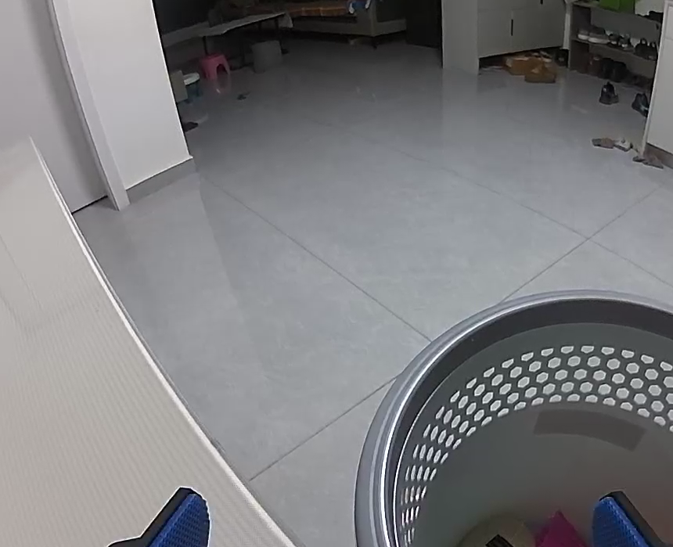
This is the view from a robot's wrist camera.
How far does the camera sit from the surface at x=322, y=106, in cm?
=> Around 287.0 centimeters.
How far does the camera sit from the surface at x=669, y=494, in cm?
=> Around 26.0 centimeters.
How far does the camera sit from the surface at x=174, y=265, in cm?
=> Around 169.5 centimeters.
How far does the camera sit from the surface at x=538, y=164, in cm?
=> Around 195.7 centimeters.
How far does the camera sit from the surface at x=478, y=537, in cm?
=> Around 34.8 centimeters.
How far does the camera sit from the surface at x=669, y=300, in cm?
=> Around 121.2 centimeters.
